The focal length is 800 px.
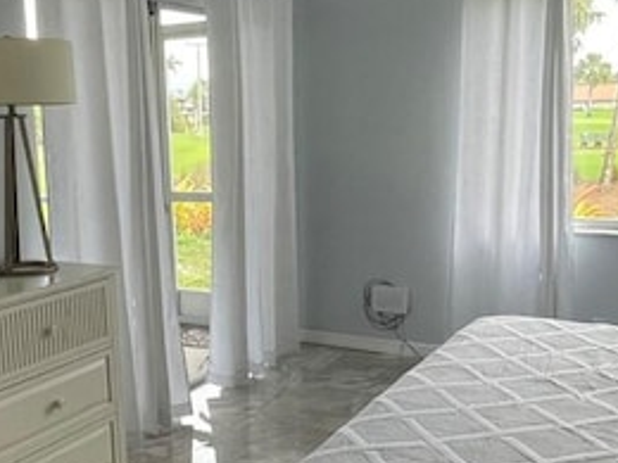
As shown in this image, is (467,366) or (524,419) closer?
(524,419)

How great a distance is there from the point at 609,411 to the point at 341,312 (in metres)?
2.83

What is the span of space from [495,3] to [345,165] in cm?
120

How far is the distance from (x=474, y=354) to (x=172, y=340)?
1.61 m

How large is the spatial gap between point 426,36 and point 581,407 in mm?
2754

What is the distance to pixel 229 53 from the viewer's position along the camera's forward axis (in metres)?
4.10

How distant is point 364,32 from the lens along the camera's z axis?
464cm

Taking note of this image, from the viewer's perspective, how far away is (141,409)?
3.50 m

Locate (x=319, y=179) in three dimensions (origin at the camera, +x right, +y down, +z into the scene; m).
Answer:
(0.05, -0.31, 4.89)

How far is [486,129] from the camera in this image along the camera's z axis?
4.33 metres

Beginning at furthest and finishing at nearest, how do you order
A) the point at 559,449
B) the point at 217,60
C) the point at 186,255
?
the point at 186,255, the point at 217,60, the point at 559,449

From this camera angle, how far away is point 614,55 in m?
4.22

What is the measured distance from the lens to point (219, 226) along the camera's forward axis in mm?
4165

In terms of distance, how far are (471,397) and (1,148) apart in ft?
6.47

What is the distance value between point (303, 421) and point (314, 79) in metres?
2.09

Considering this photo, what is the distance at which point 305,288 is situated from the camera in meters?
5.03

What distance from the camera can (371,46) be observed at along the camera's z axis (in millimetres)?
4632

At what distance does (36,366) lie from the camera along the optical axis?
252 centimetres

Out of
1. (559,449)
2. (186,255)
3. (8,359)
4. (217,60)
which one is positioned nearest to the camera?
(559,449)

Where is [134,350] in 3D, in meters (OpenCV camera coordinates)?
(-0.78, 0.53, 3.50)

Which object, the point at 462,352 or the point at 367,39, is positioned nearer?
the point at 462,352

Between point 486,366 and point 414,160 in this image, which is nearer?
point 486,366

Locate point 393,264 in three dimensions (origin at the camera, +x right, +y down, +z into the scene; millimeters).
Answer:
(485, 205, 4742)
